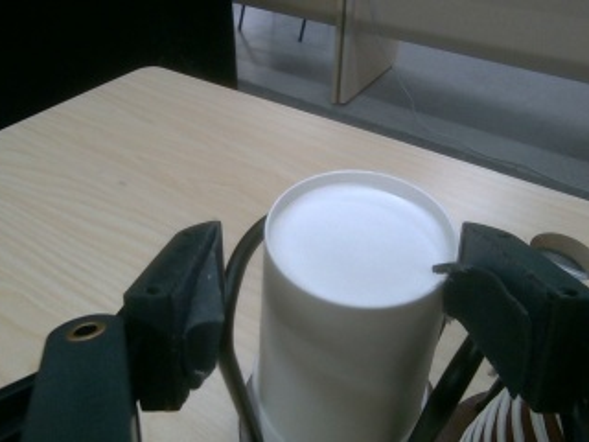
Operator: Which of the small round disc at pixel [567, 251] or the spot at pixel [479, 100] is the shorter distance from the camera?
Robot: The small round disc at pixel [567, 251]
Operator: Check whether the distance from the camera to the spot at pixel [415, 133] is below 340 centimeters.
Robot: Yep
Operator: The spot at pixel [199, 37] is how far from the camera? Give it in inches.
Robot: 48.5 inches
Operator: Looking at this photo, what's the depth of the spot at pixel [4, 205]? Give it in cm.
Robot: 35.6 centimeters
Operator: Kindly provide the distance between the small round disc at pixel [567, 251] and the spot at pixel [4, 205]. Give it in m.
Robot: 0.477 meters
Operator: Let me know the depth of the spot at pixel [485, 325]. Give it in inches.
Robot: 3.2 inches
